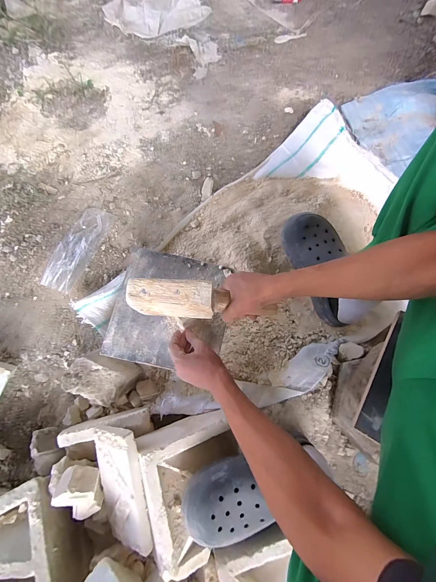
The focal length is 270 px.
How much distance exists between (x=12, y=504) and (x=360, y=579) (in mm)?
548

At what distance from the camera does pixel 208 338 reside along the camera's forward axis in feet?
1.906

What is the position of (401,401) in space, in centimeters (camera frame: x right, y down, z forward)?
(25.1, 15.1, 36.5)

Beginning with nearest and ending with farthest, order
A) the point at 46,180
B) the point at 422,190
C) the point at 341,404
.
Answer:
the point at 422,190 < the point at 341,404 < the point at 46,180

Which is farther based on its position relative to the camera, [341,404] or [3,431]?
[3,431]

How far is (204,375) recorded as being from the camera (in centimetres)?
46.1

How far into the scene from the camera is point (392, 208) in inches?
16.28

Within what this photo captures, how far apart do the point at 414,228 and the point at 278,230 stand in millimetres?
293

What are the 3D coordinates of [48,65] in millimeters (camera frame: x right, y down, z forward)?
(-538, -714, 848)

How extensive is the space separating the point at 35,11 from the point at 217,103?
2.327 feet

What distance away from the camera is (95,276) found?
68.0 centimetres

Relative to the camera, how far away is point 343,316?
0.573 metres

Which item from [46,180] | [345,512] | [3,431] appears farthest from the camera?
[46,180]

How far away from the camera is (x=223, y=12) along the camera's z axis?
902 mm

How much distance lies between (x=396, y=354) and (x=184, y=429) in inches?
15.18

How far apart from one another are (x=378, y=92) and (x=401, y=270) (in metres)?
0.770

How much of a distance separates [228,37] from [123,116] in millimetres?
436

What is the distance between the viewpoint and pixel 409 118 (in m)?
0.772

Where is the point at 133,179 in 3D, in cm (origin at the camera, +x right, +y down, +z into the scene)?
(-23.7, -31.4, 75.3)

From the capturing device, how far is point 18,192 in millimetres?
727

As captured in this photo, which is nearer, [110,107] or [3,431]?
[3,431]

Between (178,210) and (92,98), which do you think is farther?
(92,98)

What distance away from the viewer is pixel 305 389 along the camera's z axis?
570mm
